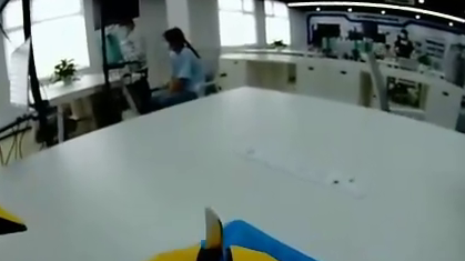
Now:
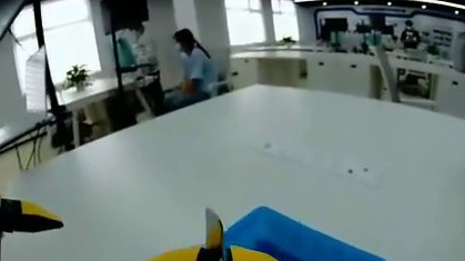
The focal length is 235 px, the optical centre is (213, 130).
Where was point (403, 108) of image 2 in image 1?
[393, 117]
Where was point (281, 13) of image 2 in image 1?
[274, 17]
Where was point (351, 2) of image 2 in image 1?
[344, 9]
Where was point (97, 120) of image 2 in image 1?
[82, 116]
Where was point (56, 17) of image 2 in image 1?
[47, 9]
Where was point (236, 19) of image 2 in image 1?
[229, 20]
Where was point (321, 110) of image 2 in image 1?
[308, 116]
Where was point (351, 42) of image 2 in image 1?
[342, 49]
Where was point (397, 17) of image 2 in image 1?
[390, 26]
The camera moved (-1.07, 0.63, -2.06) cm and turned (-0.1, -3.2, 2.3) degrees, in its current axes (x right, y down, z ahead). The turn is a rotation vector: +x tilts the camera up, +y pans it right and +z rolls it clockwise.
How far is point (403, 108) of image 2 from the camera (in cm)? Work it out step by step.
Match in image 1: (393, 117)
Lens distortion: too large to triangulate
Depth ~ 63.1 cm
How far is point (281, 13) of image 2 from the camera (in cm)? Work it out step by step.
Match in image 1: (274, 17)
Lens distortion: too large to triangulate
Depth ~ 523.1 cm
